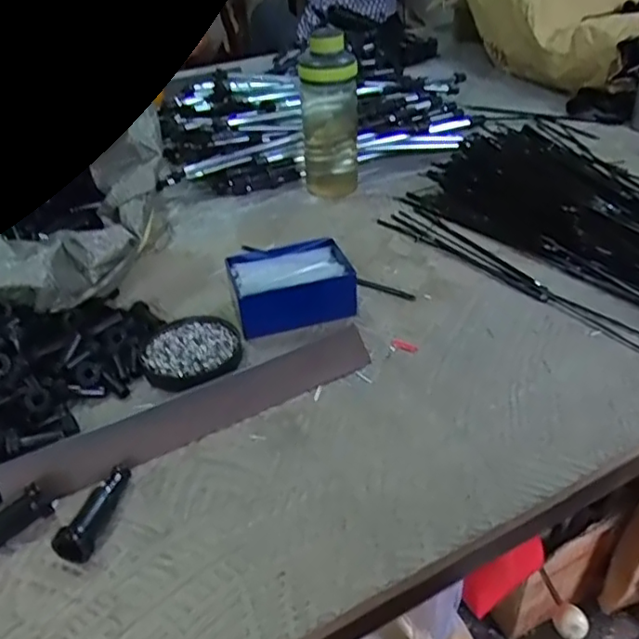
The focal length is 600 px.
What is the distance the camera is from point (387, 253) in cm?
68.1

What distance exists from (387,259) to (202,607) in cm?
42.4

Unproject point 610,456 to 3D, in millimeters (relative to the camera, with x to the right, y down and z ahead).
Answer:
(199, 94, 412)

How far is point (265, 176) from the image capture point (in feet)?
2.691

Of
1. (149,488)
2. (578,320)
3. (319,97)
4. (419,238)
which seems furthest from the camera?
(319,97)

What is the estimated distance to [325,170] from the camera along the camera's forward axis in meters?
0.809

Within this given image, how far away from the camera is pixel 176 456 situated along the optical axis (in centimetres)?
43.8

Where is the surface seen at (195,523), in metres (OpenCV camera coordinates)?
(-0.080, 0.131, 0.387)

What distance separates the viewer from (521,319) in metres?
0.549

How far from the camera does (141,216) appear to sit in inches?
22.77

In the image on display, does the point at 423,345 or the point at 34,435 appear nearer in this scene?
the point at 34,435

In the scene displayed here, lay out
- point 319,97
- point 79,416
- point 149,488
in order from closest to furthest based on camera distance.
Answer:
point 149,488
point 79,416
point 319,97

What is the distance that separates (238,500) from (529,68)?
46.58 inches

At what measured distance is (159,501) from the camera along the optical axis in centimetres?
40.2

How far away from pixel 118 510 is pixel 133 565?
44 mm

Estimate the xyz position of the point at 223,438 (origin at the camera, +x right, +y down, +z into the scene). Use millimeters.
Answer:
(-72, 89, 449)

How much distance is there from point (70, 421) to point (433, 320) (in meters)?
0.318

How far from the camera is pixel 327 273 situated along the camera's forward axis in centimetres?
55.8

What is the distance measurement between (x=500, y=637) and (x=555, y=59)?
109.6 cm

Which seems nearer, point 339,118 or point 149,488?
point 149,488

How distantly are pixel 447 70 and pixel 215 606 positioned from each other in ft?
4.142

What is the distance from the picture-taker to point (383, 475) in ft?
1.349

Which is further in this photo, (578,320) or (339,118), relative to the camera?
(339,118)
